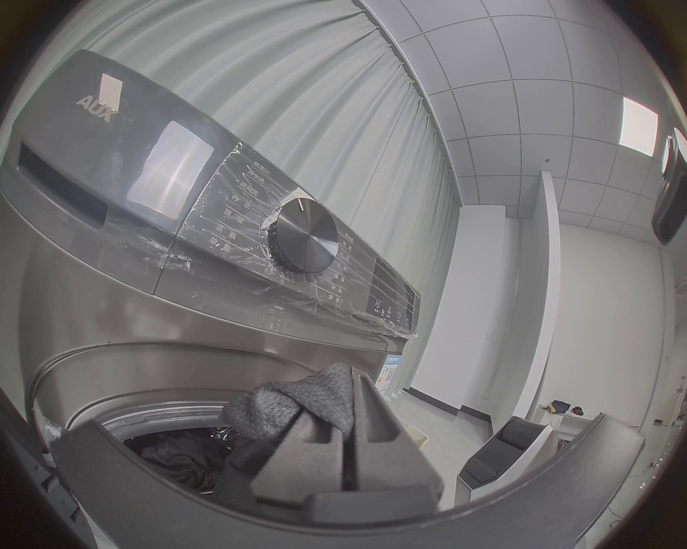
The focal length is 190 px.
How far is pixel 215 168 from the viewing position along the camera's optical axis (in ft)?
0.322

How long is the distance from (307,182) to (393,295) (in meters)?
0.672

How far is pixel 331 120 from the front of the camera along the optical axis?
2.518 feet

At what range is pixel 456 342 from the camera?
2.038 metres

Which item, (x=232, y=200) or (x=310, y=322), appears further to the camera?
(x=310, y=322)

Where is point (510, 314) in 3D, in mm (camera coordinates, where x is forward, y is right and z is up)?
(1854, 2157, -540)

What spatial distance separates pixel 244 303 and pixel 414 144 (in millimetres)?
1770

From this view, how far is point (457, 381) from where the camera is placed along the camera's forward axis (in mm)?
1858

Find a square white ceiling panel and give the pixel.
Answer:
[639, 125]

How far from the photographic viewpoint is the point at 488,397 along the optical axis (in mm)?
1656

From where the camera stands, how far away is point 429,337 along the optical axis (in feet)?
7.464

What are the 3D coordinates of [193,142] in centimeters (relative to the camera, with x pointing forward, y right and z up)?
(8.5, -9.7, 8.5)

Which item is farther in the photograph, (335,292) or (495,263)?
(495,263)

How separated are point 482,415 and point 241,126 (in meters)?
3.263

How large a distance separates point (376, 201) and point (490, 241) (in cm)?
220.9

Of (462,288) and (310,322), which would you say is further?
(462,288)

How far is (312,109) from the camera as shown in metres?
0.684

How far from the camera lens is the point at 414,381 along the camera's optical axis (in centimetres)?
212.9
